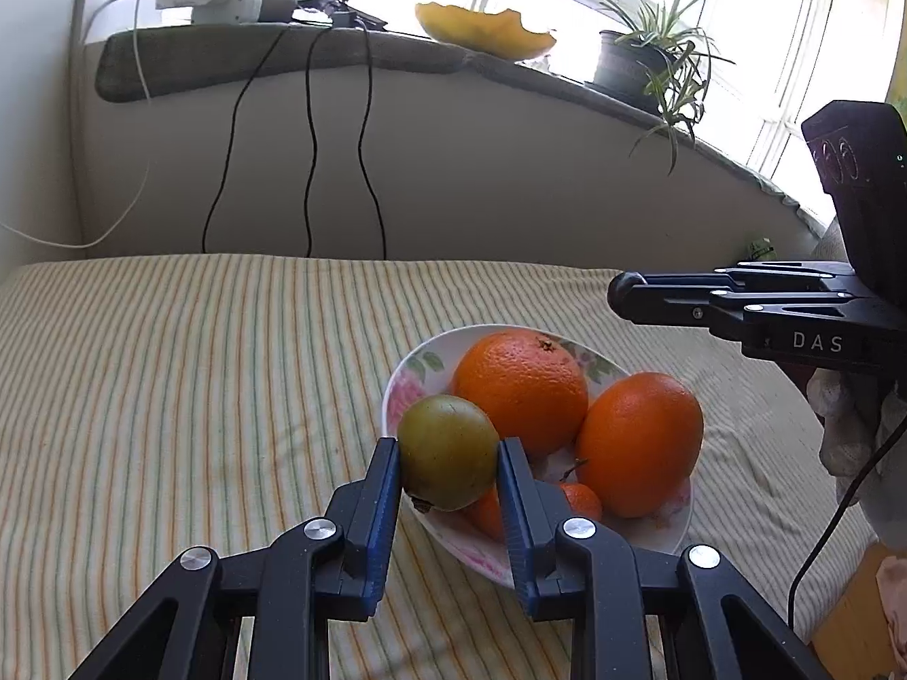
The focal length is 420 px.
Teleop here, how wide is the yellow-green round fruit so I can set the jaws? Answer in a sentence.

From the image, the width of the yellow-green round fruit is estimated at 2.7 centimetres.

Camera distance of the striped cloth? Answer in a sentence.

Judging by eye, the striped cloth is 17.9 centimetres from the camera.

